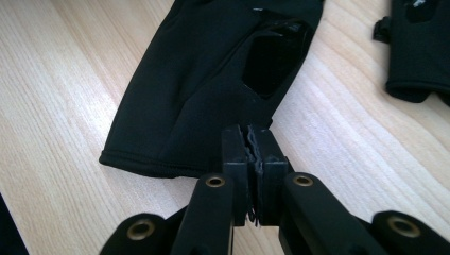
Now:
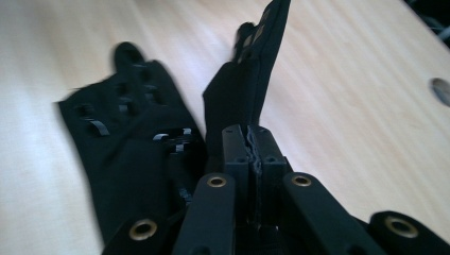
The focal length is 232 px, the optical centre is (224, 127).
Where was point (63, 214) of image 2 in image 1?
[110, 207]
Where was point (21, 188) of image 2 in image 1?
[59, 183]
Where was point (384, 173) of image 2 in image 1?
out of view
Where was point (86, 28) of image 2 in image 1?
out of view
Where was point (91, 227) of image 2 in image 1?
hidden
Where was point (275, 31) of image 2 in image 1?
moved
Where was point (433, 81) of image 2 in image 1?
out of view
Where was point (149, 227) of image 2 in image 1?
on the gripper
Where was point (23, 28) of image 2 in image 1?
out of view
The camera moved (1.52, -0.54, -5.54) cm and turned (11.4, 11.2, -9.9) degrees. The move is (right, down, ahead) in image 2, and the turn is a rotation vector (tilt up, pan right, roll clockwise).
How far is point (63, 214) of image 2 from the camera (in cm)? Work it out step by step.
In image 1: (110, 207)
Lens distortion: small
With the camera's turn undone = (110, 207) rotated by (-11.4, -11.2, 9.9) degrees = (11, 248)
Disparity in x = 11 − 63 = -52 px
Pixels from centre = 11 − 224 = -213 px
Depth = (focal length × move right − pixels from centre × move ahead) / disparity = (232 × 1.52 − (-213) × (-5.54)) / (-52) = (352.64 − 1180.02) / (-52) = -827.38 / (-52) = 15.9 cm
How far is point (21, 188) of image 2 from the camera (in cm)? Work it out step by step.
In image 1: (59, 183)
Lens distortion: small
With the camera's turn undone = (59, 183) rotated by (-11.4, -11.2, 9.9) degrees = (-51, 209)
Disparity in x = -51 − 21 = -72 px
Pixels from centre = -51 − 224 = -275 px
Depth = (focal length × move right − pixels from centre × move ahead) / disparity = (232 × 1.52 − (-275) × (-5.54)) / (-72) = (352.64 − 1523.5) / (-72) = -1170.86 / (-72) = 16.3 cm
